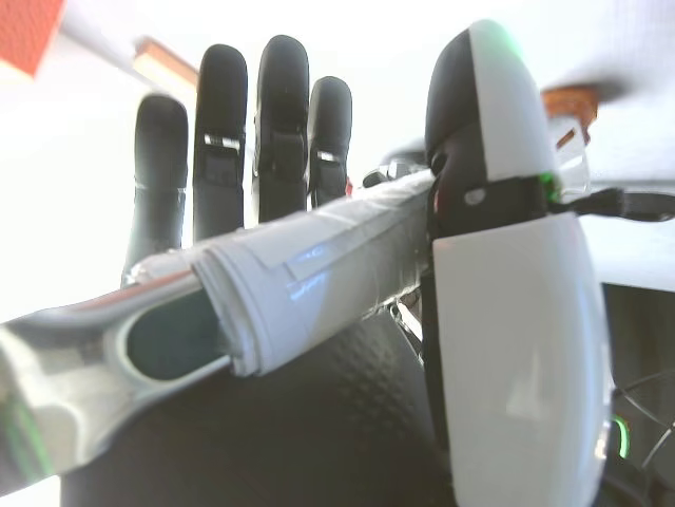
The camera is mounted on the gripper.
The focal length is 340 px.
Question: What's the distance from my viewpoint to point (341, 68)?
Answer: 232 millimetres

